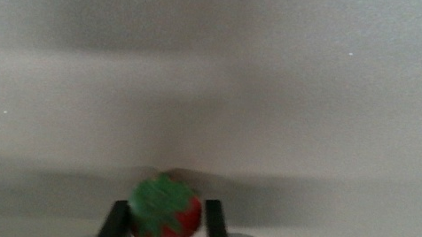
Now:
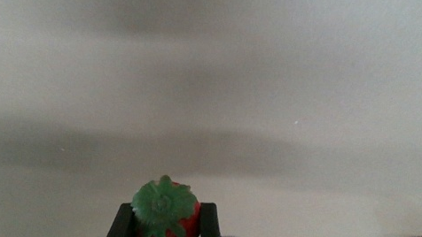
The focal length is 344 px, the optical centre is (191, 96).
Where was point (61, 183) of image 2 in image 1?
[8, 167]
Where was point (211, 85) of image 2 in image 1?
[217, 2]
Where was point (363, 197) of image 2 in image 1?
out of view
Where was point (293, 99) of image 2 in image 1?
[347, 20]
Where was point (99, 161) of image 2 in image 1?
[58, 132]
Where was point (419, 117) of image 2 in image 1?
out of view
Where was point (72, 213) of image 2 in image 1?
[27, 210]
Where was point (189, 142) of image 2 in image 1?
[186, 98]
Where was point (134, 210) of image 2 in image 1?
on the gripper
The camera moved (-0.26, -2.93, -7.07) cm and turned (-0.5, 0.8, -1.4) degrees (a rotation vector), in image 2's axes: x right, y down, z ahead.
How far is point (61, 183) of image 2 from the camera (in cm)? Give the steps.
In image 1: (8, 167)
Lens distortion: small
Corrected for the turn = (8, 167) rotated by (0.5, -0.8, 1.4) degrees = (0, 160)
Shift in x = 0 − 61 = -61 px
Pixels from centre = 0 − 191 = -191 px
Depth = (focal length × move right − pixels from centre × move ahead) ÷ shift = (344 × (-0.26) − (-191) × (-7.07)) ÷ (-61) = (-89.44 − 1350.37) ÷ (-61) = -1439.81 ÷ (-61) = 23.6 cm
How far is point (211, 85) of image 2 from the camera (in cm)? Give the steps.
In image 1: (217, 2)
Lens distortion: small
Corrected for the turn = (217, 2) rotated by (0.5, -0.8, 1.4) degrees = (215, -1)
Shift in y = -1 − 85 = -86 px
Pixels from centre = -1 − 96 = -97 px
Depth = (focal length × move down − pixels from centre × move ahead) ÷ shift = (344 × (-2.93) − (-97) × (-7.07)) ÷ (-86) = (-1007.92 − 685.79) ÷ (-86) = -1693.71 ÷ (-86) = 19.7 cm
